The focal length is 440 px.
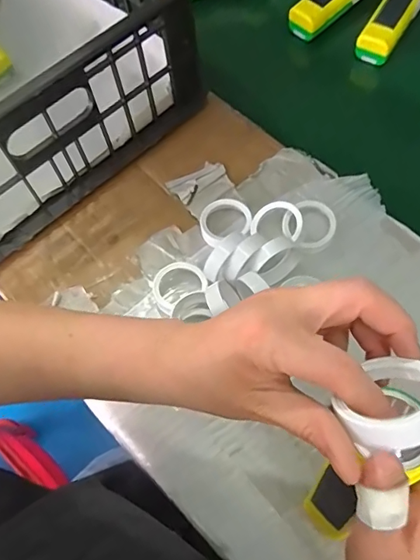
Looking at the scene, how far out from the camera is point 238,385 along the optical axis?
0.23m

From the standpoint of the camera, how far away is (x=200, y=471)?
35.7 cm

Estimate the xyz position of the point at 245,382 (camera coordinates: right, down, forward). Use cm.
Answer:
(1.8, 5.3, 22.3)

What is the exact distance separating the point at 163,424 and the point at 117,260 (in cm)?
18.0

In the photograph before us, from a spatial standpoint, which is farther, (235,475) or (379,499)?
(235,475)

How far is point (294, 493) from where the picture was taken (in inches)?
13.50

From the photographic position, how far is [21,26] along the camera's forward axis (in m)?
0.72

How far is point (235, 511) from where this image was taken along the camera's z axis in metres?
0.34

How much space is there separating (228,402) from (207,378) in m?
0.02

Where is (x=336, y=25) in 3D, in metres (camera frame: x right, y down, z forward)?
(0.171, -0.334, 0.638)

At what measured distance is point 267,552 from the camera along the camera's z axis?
1.059 ft

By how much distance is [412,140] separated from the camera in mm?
667

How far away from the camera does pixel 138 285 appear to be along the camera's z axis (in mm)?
449

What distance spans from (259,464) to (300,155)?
1.106 feet

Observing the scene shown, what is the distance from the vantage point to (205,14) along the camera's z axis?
68.4 cm

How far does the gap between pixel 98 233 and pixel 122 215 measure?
33mm

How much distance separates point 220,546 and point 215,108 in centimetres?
46.8

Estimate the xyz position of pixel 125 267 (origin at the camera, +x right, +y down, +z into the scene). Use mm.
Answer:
(-85, -10, 463)

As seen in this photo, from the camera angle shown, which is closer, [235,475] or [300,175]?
[235,475]

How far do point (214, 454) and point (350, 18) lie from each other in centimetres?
59.2

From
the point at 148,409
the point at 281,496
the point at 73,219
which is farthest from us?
the point at 73,219

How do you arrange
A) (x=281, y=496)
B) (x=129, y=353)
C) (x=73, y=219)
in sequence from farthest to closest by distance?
(x=73, y=219) > (x=281, y=496) > (x=129, y=353)

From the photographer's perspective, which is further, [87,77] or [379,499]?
[87,77]
